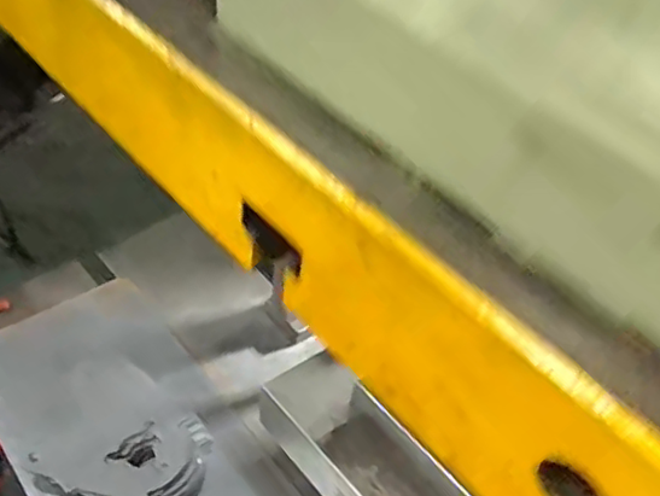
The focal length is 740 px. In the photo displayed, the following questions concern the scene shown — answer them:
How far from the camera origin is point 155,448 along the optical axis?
2.066ft

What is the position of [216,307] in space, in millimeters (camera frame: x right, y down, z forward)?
(-126, 66, 805)

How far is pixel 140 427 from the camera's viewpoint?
2.080 ft

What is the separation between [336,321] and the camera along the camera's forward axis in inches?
11.47

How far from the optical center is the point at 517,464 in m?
0.240

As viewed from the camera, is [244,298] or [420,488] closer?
[420,488]

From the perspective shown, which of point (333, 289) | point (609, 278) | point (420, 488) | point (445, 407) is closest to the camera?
point (609, 278)

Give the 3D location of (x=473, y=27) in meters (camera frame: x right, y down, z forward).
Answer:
(0.043, -0.066, 0.240)

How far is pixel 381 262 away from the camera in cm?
25.3

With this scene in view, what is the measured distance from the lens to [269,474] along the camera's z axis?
658 mm

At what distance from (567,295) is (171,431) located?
0.490m

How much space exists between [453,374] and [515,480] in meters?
0.040

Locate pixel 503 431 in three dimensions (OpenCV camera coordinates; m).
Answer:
(0.055, 0.059, 0.239)

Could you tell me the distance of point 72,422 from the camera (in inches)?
24.43

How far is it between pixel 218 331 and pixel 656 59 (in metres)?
0.642

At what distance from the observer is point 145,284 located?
81.8 centimetres

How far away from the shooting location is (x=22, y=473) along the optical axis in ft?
1.962

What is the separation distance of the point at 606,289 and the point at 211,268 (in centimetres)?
65.8

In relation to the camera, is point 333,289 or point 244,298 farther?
point 244,298

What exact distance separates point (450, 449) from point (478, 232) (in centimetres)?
8.0

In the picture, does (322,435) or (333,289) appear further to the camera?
(322,435)

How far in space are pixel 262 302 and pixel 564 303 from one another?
0.602 m

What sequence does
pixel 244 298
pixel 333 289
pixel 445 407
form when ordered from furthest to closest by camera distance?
pixel 244 298 > pixel 333 289 > pixel 445 407
